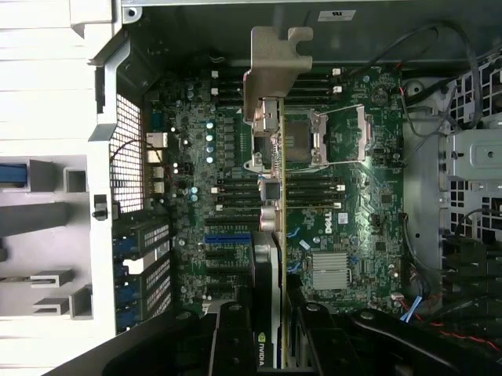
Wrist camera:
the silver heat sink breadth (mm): 48
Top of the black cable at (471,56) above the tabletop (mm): 118
